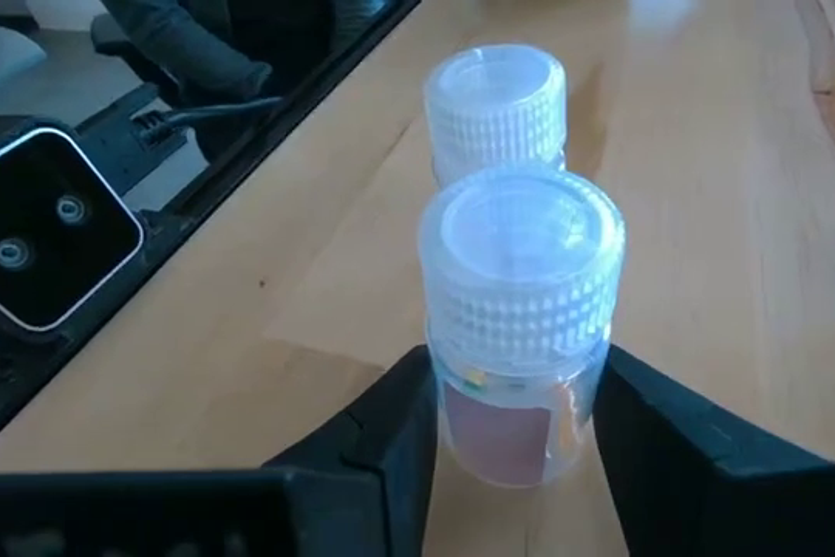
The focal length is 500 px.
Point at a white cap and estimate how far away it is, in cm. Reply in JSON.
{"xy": [495, 87], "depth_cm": 10.6}
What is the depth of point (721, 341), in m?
0.131
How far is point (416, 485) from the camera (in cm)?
7.9
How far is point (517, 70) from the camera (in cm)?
10.8
